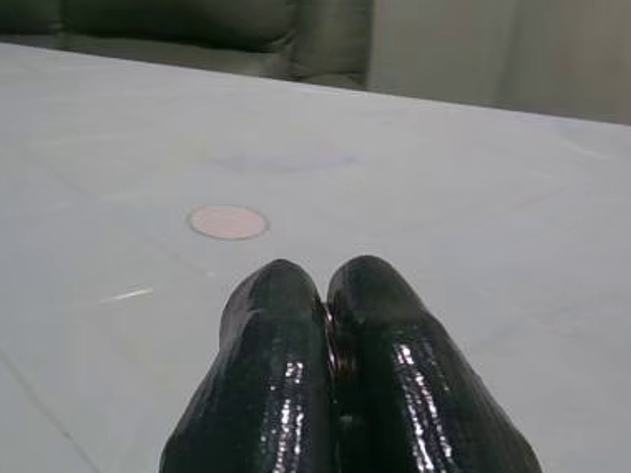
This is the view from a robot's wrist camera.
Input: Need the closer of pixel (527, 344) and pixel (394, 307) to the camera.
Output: The nearer to the camera, of pixel (527, 344) and pixel (394, 307), is pixel (394, 307).
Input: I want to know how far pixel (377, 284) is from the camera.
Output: The distance between the camera and pixel (377, 284) comes out to 8.6 centimeters.
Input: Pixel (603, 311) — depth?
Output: The depth of pixel (603, 311) is 35.3 centimeters.
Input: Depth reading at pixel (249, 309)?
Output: The distance between the lens and pixel (249, 309) is 8.2 centimeters.
